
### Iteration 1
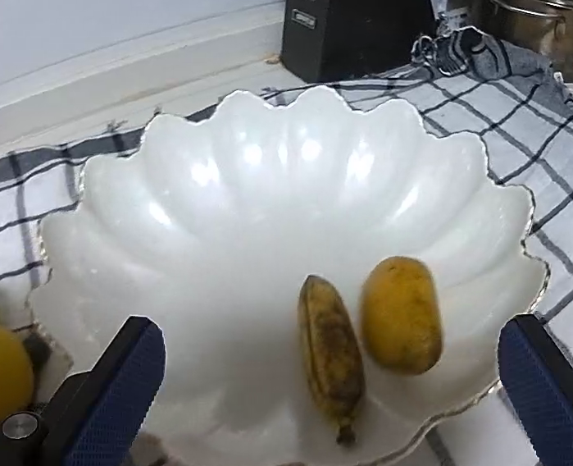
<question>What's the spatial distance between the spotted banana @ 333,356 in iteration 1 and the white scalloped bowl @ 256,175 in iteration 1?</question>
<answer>approx. 16.8 cm</answer>
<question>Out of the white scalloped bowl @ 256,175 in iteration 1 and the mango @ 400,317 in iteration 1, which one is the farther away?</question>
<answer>the white scalloped bowl</answer>

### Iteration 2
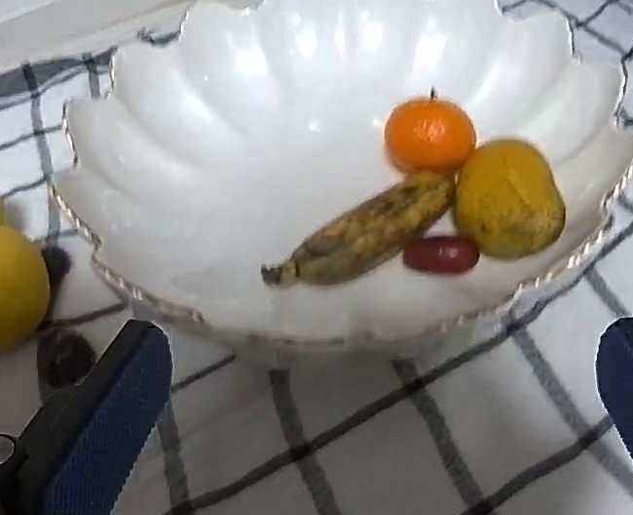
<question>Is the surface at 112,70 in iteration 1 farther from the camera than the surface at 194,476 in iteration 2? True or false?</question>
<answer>true</answer>
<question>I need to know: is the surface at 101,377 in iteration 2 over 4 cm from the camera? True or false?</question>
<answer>true</answer>

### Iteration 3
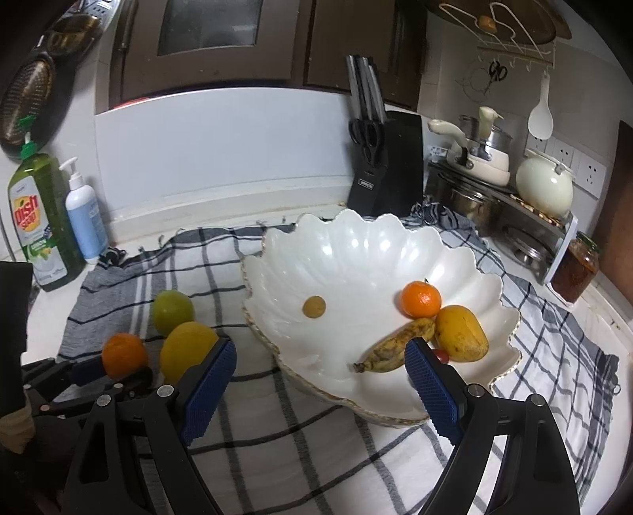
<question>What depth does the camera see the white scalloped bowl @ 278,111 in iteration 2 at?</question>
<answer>approx. 37.1 cm</answer>

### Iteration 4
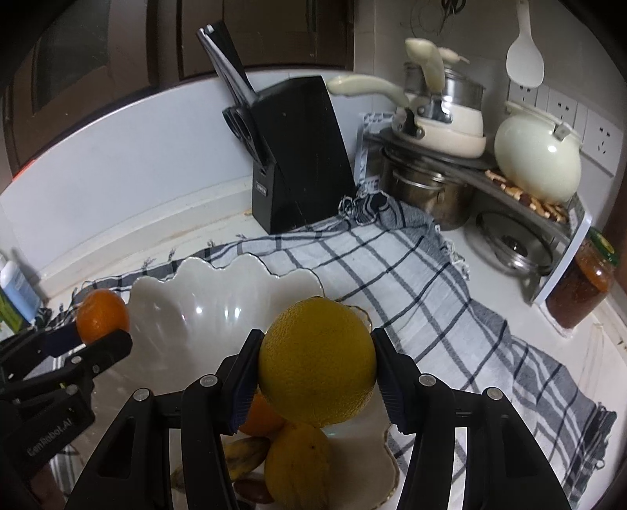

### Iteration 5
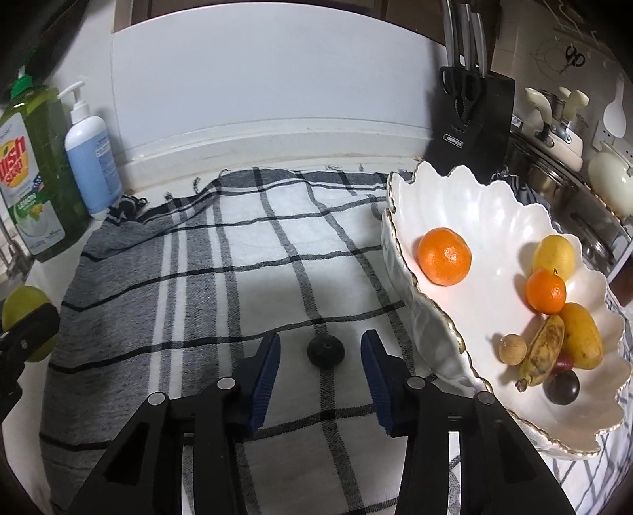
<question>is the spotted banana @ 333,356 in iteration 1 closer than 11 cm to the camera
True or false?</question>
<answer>false</answer>
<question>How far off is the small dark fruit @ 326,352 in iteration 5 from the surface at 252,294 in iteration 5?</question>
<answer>approx. 6.7 cm</answer>
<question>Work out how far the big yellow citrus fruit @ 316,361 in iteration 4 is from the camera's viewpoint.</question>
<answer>approx. 8.5 cm</answer>
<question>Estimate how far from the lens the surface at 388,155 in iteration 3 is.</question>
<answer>approx. 39.6 cm</answer>
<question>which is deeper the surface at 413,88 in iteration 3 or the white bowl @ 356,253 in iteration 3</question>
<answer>the surface at 413,88 in iteration 3</answer>
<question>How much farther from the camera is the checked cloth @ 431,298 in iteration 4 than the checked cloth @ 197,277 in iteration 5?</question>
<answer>9.0 cm</answer>
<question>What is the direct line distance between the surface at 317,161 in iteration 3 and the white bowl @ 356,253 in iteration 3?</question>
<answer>approx. 26.0 cm</answer>
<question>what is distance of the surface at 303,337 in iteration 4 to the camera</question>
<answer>approx. 9.1 cm</answer>
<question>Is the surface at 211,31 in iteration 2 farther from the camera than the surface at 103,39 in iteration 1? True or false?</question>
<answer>false</answer>
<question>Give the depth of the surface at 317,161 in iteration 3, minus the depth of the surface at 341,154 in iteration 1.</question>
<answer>10.8 cm</answer>
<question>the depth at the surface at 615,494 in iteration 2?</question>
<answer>approx. 20.1 cm</answer>
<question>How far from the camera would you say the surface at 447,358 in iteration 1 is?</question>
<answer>approx. 25.3 cm</answer>
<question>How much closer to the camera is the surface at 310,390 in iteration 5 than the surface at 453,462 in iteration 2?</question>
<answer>9.6 cm</answer>
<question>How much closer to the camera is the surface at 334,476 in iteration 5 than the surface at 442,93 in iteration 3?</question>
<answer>38.7 cm</answer>
